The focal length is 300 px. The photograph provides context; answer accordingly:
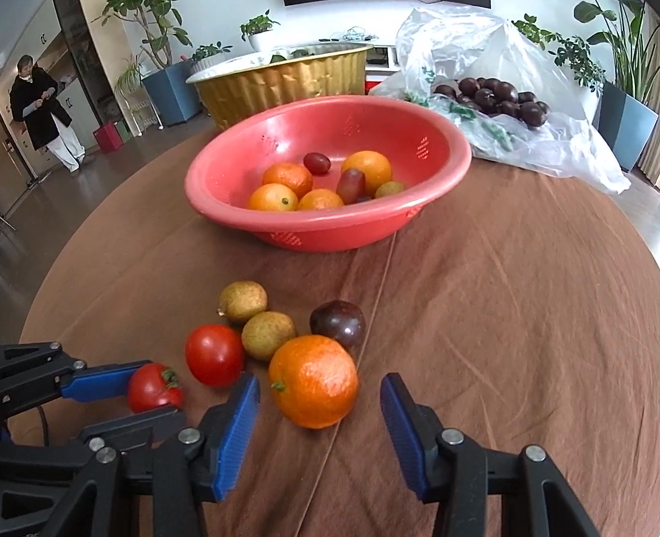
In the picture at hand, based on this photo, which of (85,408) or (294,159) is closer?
(85,408)

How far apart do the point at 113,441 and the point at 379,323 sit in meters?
0.146

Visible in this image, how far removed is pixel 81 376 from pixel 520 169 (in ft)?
1.288

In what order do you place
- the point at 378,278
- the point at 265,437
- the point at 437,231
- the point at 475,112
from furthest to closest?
the point at 475,112 → the point at 437,231 → the point at 378,278 → the point at 265,437

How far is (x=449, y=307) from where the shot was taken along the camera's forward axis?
157 mm

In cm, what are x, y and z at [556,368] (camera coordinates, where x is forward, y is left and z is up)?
(12.2, -12.8, -5.1)

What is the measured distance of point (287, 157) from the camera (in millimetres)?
262

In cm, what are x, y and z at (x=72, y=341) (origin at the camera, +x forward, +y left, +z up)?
(17.2, 21.5, -5.3)

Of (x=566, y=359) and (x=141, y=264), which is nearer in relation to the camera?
(x=566, y=359)

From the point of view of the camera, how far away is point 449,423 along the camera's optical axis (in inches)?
4.56

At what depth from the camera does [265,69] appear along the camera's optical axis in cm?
24.4

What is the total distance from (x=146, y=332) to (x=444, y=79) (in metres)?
0.407

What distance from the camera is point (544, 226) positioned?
195 mm

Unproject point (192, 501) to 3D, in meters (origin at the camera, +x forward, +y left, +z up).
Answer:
(0.045, 0.031, -0.051)

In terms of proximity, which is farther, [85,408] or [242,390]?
[85,408]

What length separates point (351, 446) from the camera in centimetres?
11.5

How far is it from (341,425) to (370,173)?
15.8cm

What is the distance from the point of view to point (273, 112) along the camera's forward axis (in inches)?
9.66

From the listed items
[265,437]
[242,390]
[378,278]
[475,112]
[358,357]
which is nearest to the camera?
[242,390]

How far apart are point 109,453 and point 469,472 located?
99 millimetres

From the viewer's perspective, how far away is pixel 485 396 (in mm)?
121

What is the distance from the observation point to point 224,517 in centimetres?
9.4

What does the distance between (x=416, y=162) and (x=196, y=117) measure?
2.549m
